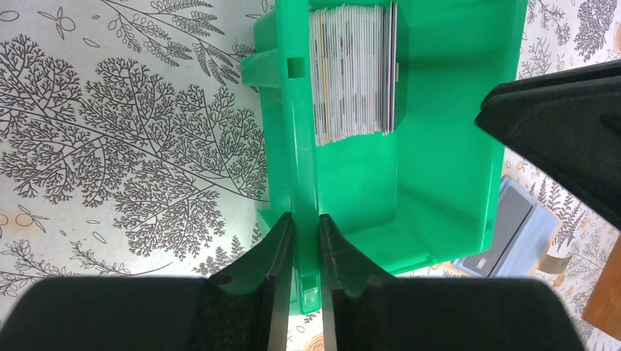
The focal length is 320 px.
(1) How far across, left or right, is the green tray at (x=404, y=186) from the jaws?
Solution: right: 6.9cm
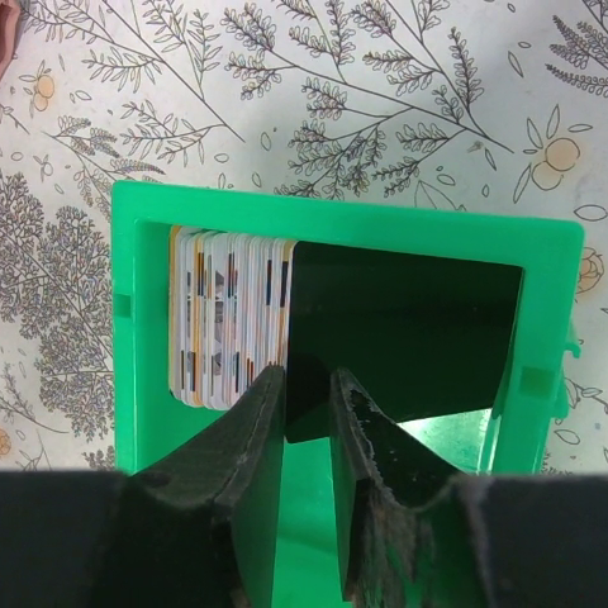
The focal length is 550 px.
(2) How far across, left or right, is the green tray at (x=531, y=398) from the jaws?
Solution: right: 5.2cm
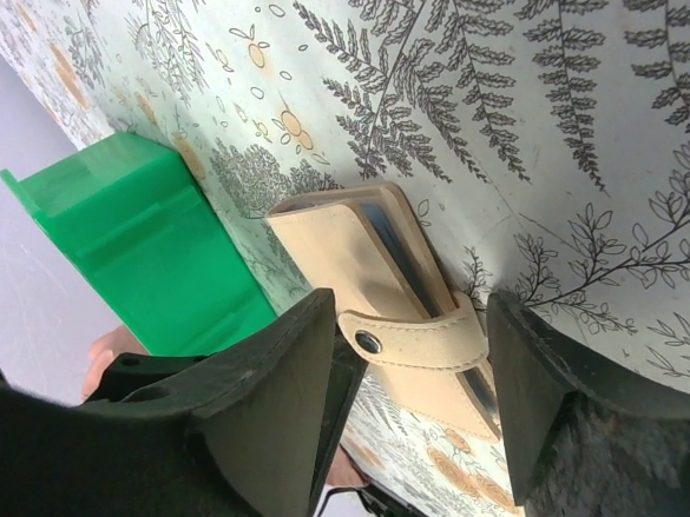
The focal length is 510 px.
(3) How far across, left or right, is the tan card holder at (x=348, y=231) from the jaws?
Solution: left: 1.9cm
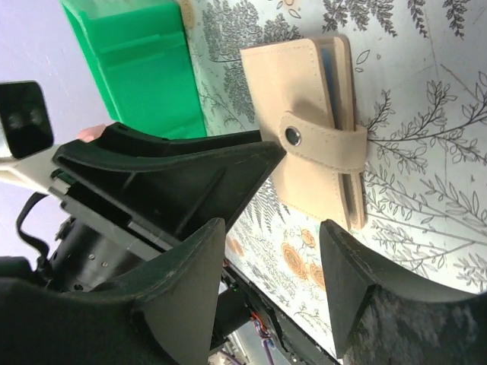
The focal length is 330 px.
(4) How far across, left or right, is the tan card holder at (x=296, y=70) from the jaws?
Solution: right: 1.1cm
